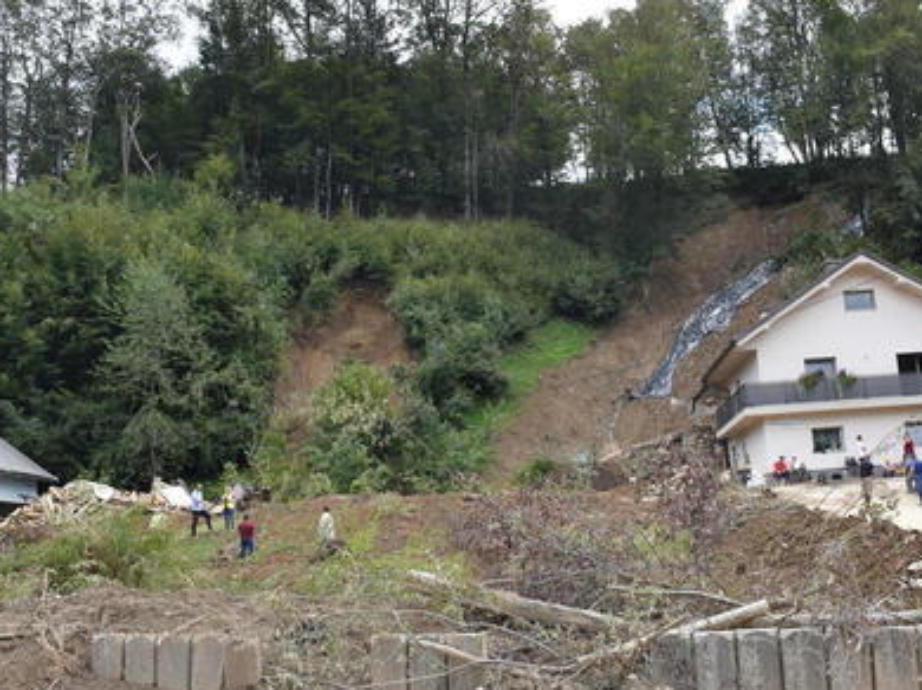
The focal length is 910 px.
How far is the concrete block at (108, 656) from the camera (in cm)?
723.0
